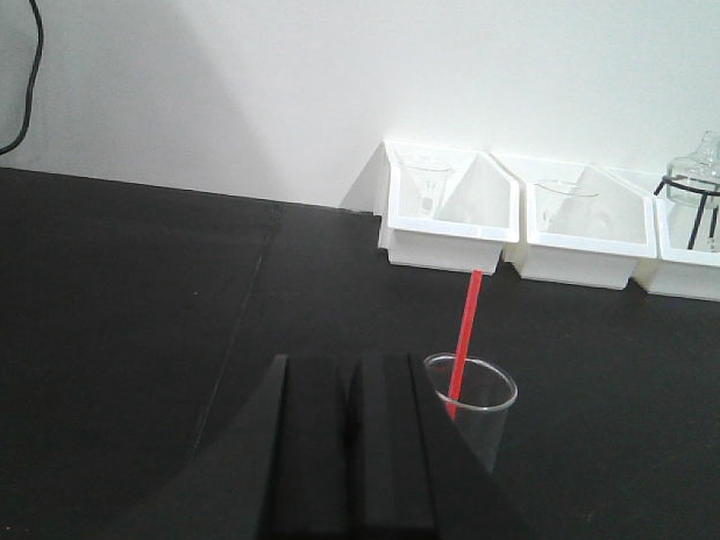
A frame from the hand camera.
The spot at pixel (127, 336) from the spot at pixel (79, 448), distance?
[A] 0.239 m
[B] 0.810 m
[C] 0.130 m
[D] 0.440 m
C

Seen from the camera, which is farther off, the spot at pixel (350, 97) or the spot at pixel (79, 448)?
[A] the spot at pixel (350, 97)
[B] the spot at pixel (79, 448)
A

Let me know whether the red spoon located at (464, 332) is farther from the camera than 0.91 m.
[A] Yes
[B] No
B

From this vantage point, how far off is the spot at pixel (127, 336)?
[A] 0.468 m
[B] 2.368 m
[C] 0.804 m
[D] 1.380 m
A

Which is closer: the spot at pixel (271, 257), the spot at pixel (671, 47)?
[A] the spot at pixel (271, 257)
[B] the spot at pixel (671, 47)
A

Estimate the distance between the camera and the spot at pixel (617, 256).
[A] 0.337 m
[B] 0.680 m
[C] 0.167 m
B

